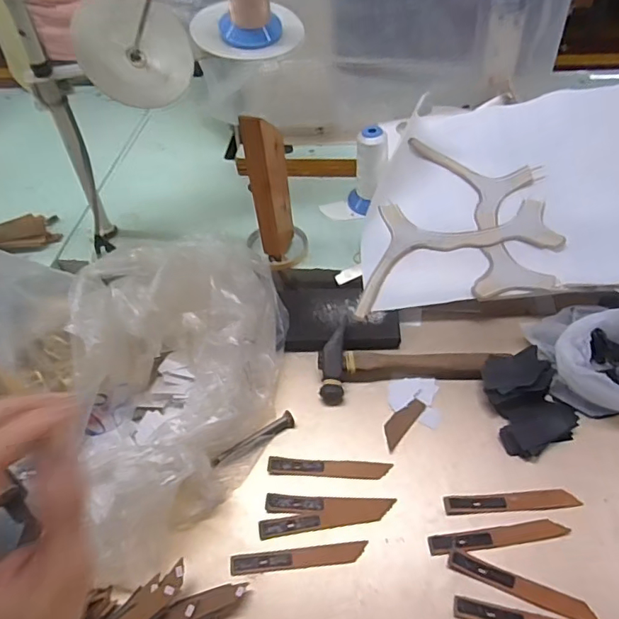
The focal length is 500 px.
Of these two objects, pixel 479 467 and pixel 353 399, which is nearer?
pixel 479 467

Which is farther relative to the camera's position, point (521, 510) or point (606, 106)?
point (606, 106)

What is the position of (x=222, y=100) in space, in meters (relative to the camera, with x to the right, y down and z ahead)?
(-0.131, -0.316, 0.750)

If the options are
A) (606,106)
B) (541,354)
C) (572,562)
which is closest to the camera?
(572,562)

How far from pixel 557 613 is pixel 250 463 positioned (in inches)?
11.83

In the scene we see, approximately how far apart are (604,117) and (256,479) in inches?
26.44

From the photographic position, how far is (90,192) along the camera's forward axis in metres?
0.63

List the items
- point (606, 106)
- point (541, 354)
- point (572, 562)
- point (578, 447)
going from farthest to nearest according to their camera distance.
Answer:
point (606, 106) > point (541, 354) > point (578, 447) > point (572, 562)

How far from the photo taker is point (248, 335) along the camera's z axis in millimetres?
526

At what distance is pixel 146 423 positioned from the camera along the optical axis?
54.9 cm

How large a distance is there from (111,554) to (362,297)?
1.237 feet

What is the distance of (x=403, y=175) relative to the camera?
0.70 meters

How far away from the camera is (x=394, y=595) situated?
430 millimetres

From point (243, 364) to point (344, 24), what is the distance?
501 mm

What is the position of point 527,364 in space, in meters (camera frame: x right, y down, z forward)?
(0.238, 0.060, 0.541)

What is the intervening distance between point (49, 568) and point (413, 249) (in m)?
0.54

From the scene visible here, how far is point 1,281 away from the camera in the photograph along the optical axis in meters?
0.54

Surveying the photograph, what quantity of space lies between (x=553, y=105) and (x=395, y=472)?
1.871ft

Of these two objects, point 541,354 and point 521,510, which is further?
point 541,354

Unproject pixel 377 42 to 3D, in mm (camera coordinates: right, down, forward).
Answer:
(95, -371, 691)

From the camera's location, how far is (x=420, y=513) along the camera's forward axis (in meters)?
0.47

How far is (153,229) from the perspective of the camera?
73.1cm

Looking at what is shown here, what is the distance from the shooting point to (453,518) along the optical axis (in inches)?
18.39
